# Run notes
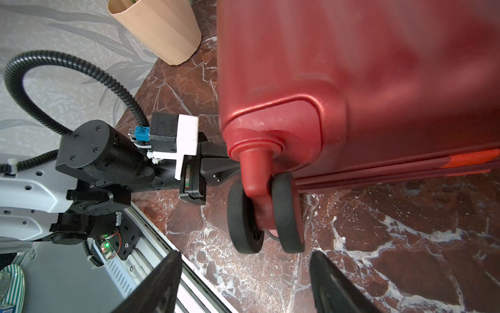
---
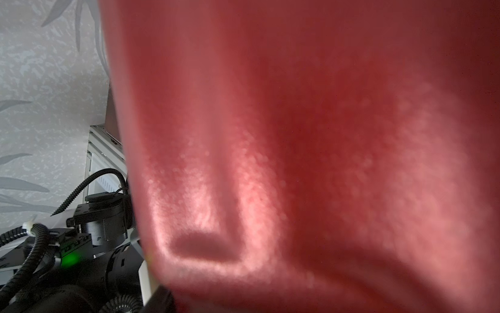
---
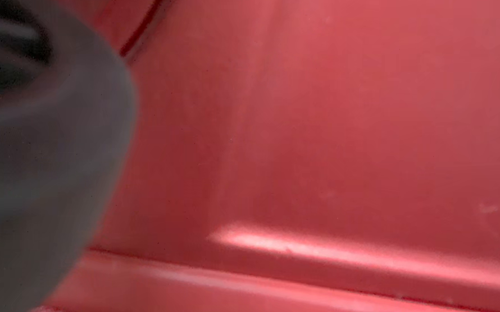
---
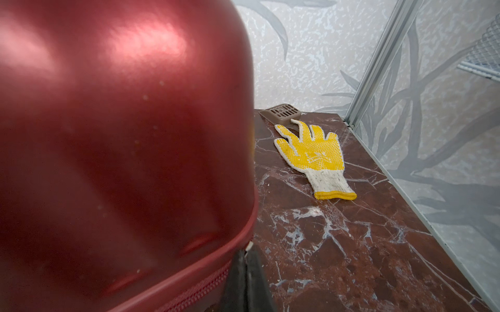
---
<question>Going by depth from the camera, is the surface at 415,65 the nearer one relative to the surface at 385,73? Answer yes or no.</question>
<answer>yes</answer>
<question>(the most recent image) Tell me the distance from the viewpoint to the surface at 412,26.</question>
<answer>In camera coordinates, the surface at 412,26 has a depth of 0.393 m.</answer>
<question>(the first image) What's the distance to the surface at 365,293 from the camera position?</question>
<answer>The surface at 365,293 sits 0.252 m from the camera.</answer>
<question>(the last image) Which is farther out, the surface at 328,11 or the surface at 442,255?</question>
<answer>In terms of distance to the camera, between the surface at 328,11 and the surface at 442,255 the larger belongs to the surface at 328,11.</answer>
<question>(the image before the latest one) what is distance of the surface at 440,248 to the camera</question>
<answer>The camera is separated from the surface at 440,248 by 0.082 m.</answer>
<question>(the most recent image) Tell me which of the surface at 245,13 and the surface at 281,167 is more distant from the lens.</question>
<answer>Between the surface at 245,13 and the surface at 281,167, the greater distance from the camera belongs to the surface at 245,13.</answer>
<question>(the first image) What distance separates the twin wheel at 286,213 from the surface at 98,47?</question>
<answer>The twin wheel at 286,213 and the surface at 98,47 sit about 0.753 m from each other.</answer>
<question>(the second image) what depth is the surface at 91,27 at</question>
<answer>As far as I can tell, the surface at 91,27 is 0.480 m from the camera.</answer>
